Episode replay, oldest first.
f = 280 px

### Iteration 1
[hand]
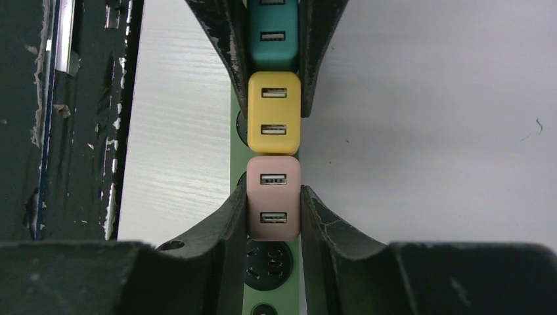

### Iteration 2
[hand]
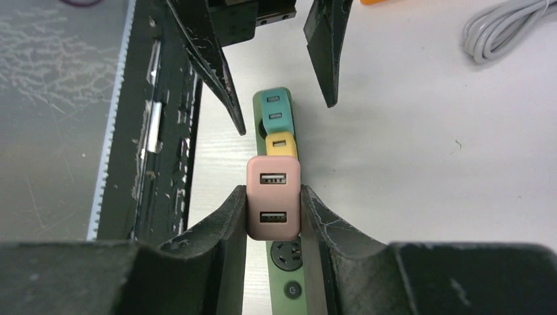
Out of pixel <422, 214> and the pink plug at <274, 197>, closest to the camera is the pink plug at <274, 197>.
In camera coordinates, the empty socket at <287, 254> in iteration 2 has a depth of 11.0 inches.
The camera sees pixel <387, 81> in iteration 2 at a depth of 13.3 inches.
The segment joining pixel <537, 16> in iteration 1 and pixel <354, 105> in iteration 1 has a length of 5.6 inches.
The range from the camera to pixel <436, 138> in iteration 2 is 12.3 inches.
